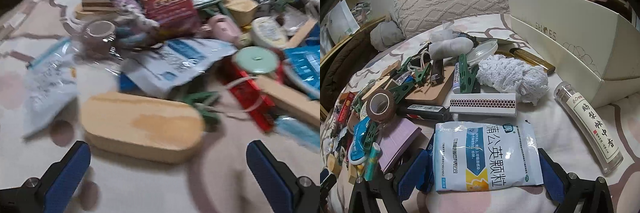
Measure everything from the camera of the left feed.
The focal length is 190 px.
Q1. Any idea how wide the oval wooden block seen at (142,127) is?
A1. 4.3 centimetres

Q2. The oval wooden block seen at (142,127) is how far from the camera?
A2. 11.6 centimetres

